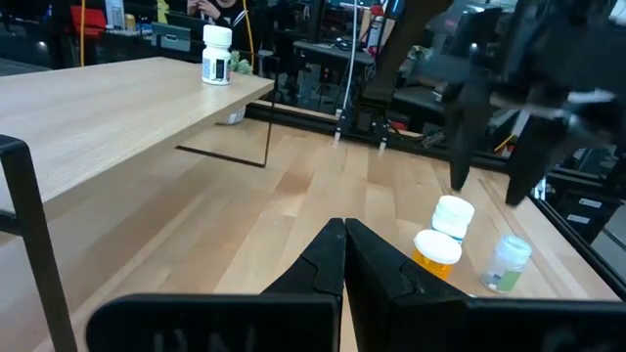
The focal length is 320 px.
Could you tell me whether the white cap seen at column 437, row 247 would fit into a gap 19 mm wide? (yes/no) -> no
